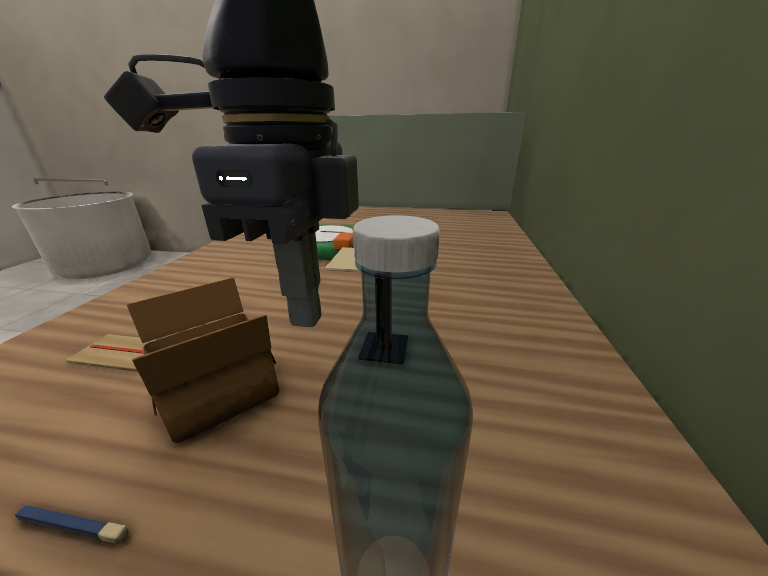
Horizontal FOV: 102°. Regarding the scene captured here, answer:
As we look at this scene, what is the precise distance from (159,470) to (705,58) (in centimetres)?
106.1

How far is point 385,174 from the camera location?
1.77 m

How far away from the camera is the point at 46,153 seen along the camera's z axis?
10.065 ft

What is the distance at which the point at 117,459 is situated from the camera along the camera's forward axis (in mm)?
431

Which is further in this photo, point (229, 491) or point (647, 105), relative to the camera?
point (647, 105)

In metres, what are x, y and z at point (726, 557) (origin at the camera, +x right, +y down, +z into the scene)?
(0.357, 0.281, 0.326)

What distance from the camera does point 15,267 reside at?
9.762ft

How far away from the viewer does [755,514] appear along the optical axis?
40.2cm

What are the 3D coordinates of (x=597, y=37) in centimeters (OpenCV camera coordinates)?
(63.4, -74.4, 92.7)

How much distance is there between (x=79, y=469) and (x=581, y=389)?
2.497 ft

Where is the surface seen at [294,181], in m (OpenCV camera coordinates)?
(-0.048, -0.057, 0.166)

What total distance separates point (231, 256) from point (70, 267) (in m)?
2.54

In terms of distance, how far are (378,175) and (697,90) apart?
140.0 cm

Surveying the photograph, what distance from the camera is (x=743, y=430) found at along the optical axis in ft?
1.39

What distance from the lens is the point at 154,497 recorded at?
0.39 m

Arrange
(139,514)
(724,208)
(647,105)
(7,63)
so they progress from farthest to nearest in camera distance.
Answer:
(7,63) > (647,105) > (724,208) > (139,514)

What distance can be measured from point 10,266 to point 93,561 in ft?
13.86

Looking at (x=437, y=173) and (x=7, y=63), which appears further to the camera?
(x=7, y=63)

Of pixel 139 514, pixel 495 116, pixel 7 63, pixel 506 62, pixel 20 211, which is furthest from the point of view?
pixel 7 63

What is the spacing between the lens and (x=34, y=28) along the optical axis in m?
2.57

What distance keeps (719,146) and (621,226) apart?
26.2 cm

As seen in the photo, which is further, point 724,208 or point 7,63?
point 7,63

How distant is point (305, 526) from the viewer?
1.166 ft
